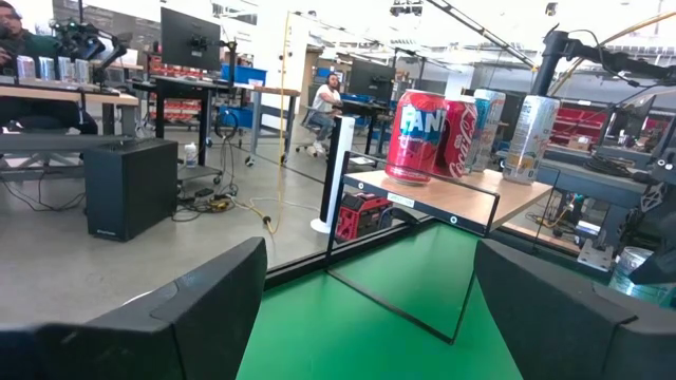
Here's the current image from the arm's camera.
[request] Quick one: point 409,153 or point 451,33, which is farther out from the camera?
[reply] point 451,33
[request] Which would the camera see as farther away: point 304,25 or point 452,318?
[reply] point 304,25
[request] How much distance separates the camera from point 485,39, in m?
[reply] approximately 4.03m
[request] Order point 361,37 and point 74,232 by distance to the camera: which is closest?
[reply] point 74,232
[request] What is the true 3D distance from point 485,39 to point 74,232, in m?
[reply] approximately 4.39m
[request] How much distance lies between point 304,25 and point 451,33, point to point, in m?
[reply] approximately 1.83m
